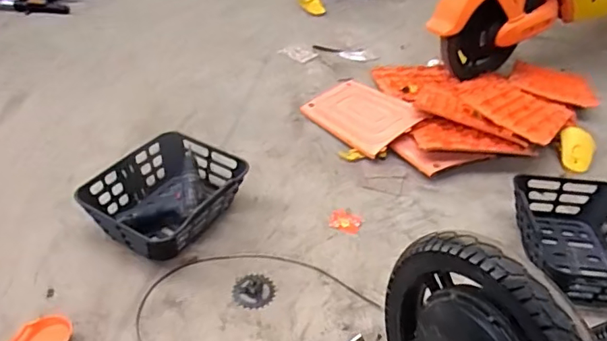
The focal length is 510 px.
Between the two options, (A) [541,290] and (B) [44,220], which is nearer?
(A) [541,290]

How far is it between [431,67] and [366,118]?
0.482 meters

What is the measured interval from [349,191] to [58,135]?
0.855 m

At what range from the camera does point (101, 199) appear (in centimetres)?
116.3

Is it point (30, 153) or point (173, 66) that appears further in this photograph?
point (173, 66)

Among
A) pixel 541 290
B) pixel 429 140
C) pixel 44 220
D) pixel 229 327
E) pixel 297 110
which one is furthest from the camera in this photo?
pixel 297 110

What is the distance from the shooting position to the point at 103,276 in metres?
1.064

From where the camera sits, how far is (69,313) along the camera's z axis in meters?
1.002

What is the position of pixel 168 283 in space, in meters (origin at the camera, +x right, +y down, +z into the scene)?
(-0.277, 0.232, 1.054)

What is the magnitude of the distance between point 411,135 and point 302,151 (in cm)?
31.1

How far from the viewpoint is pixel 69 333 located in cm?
93.5

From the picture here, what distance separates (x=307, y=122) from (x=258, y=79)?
10.64 inches

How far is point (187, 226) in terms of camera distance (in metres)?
1.085

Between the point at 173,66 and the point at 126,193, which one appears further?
the point at 173,66

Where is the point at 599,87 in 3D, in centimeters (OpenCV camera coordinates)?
(105.7, -29.8, 183.0)

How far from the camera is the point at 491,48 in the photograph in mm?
1769

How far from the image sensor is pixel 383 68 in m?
1.829

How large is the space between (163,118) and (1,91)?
22.40 inches

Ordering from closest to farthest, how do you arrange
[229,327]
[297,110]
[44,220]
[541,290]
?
[541,290], [229,327], [44,220], [297,110]

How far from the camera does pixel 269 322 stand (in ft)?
3.298

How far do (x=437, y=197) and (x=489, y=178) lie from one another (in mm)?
205

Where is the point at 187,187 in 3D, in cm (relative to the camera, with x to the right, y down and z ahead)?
(-27.6, 4.1, 121.7)

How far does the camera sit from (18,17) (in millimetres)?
2120
